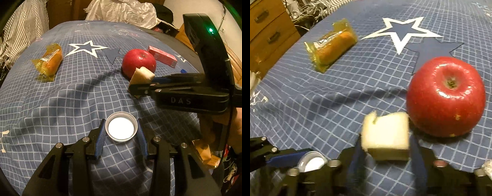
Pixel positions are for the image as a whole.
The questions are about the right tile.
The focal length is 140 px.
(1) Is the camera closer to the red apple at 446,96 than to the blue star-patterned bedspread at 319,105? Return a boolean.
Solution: true
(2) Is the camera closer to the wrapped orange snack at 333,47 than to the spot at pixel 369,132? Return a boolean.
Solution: false
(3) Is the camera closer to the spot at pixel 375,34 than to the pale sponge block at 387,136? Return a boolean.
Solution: false
